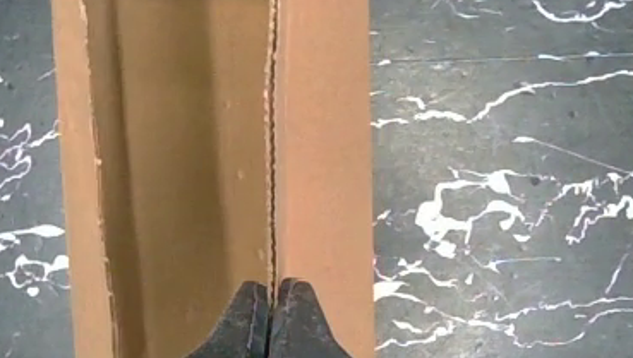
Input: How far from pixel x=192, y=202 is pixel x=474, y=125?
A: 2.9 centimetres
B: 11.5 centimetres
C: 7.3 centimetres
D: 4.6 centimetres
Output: B
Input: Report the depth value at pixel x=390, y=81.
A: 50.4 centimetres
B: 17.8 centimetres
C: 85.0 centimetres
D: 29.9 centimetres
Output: D
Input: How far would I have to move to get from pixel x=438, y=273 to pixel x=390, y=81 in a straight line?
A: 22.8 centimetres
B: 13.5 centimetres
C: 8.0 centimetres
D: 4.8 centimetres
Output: C
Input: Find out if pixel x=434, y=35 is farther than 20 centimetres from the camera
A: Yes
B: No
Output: A
